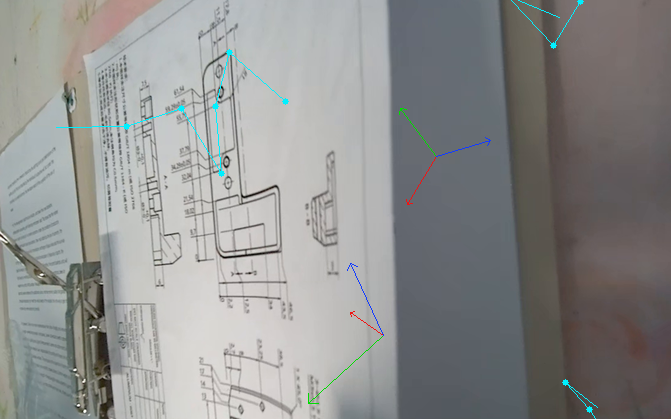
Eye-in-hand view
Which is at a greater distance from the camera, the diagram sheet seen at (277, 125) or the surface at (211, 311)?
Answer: surface at (211, 311)
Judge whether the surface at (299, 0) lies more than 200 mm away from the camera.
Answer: No.
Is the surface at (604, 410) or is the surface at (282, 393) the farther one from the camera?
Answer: surface at (282, 393)
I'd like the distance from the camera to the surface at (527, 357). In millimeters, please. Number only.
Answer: 89
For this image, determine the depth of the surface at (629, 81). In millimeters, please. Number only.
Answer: 81
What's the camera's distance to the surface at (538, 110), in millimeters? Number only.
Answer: 90
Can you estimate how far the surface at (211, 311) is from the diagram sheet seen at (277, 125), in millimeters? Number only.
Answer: 76
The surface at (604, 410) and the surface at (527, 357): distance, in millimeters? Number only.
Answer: 16
